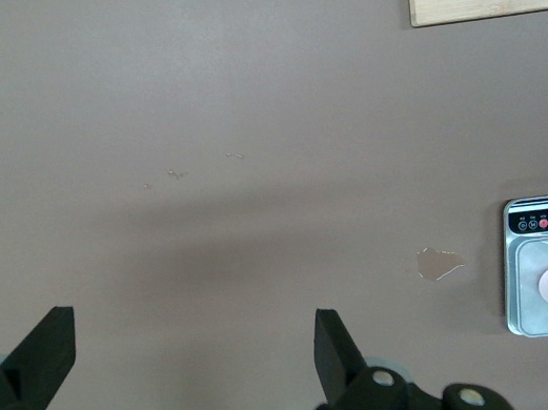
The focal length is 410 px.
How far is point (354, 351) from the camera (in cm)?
11.8
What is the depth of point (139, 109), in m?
0.561
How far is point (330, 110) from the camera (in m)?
0.561
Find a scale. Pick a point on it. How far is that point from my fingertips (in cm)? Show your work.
Where the fingertips would meet: at (196, 318), depth ≈ 16.4 cm
Scale: at (528, 217), depth ≈ 55.9 cm
Ahead = object depth − fingertip depth = 55.9 − 16.4 = 39.5 cm
Right of the fingertips ≈ 43.4 cm
Down from the fingertips ≈ 1.1 cm
Distance = √(ahead² + right² + down²) = √(39.5² + 43.4² + 1.1²) = 58.7 cm
